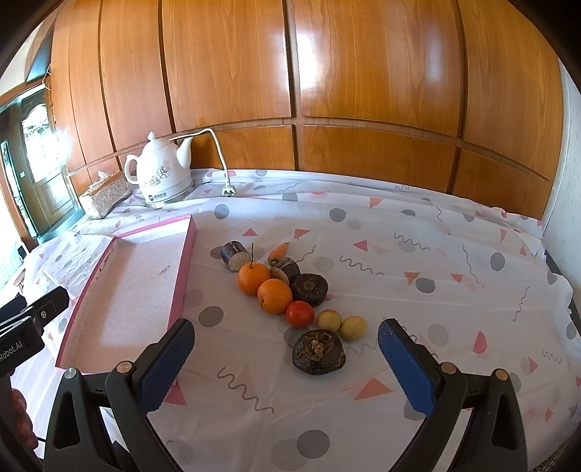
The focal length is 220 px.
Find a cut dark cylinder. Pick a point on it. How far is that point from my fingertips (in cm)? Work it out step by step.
Where the fingertips would meet: at (287, 315), depth ≈ 12.9 cm
Cut dark cylinder: at (235, 256), depth ≈ 28.7 cm
Forward = object depth - fingertip depth = 28.7 - 12.9 = 15.8 cm
Right of the fingertips ≈ -6.6 cm
Down from the fingertips ≈ -3.3 cm
Distance = √(forward² + right² + down²) = √(15.8² + (-6.6)² + (-3.3)²) = 17.4 cm
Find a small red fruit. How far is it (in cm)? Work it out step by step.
Location: (299, 314)
Edge pixels: (284, 314), (314, 314)
Apparent size = 314 - 284 = 30 px
Actual size ≈ 3.1 cm
Distance from the camera = focal length · actual size / apparent size = 220 · 3.1 / 30 = 22.7 cm
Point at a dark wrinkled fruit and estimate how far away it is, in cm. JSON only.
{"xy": [319, 351], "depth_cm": 18.4}
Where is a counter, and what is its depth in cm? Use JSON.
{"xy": [435, 254], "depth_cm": 31.1}
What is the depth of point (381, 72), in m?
0.318
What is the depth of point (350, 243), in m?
0.346
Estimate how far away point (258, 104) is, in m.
0.445
